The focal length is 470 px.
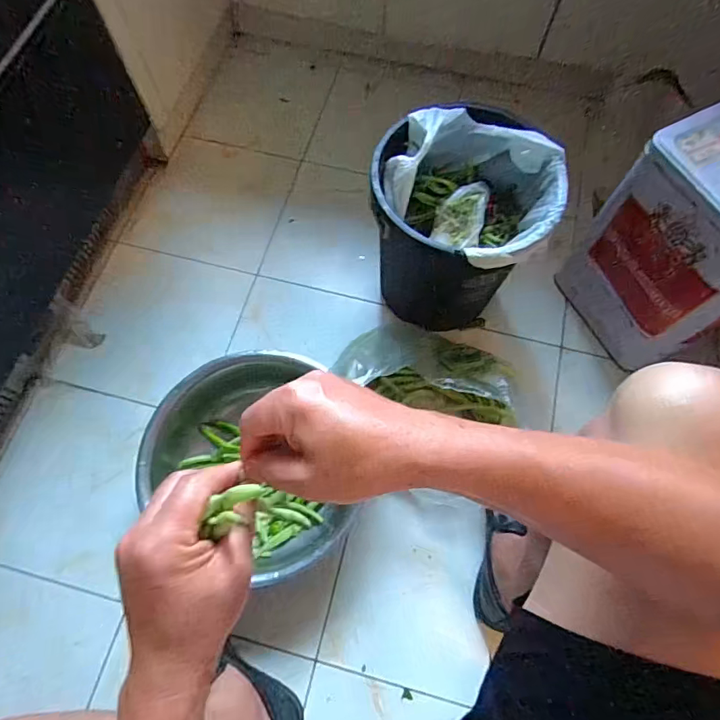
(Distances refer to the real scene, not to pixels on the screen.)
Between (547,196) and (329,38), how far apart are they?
0.690 m

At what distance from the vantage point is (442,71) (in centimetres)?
108.3

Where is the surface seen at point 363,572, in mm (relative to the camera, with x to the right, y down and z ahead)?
(5, 333, 739)

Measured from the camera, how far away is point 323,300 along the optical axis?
0.920 m

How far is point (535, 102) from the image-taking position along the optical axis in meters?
1.038

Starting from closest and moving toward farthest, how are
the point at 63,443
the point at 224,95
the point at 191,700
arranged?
the point at 191,700 → the point at 63,443 → the point at 224,95

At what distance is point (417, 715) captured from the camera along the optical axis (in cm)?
65.9

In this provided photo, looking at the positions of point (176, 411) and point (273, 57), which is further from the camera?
point (273, 57)

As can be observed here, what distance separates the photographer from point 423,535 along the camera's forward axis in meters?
0.754

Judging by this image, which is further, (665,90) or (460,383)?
(665,90)

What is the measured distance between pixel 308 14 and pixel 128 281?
690 mm

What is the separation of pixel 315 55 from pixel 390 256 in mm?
574

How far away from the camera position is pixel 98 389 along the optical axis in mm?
857

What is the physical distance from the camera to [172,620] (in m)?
0.283

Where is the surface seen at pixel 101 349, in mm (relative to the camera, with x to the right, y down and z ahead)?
(-484, -20, 884)

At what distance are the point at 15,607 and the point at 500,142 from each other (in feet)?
3.318

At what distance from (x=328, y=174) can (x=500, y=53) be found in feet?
1.463

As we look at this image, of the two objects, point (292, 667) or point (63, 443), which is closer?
point (292, 667)

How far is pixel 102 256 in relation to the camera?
89.5 centimetres

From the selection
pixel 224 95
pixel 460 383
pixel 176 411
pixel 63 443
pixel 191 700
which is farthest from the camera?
pixel 224 95

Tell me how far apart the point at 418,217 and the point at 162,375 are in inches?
21.67

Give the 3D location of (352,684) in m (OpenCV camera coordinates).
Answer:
(-0.011, 0.474, 0.689)

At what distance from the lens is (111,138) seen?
841 mm
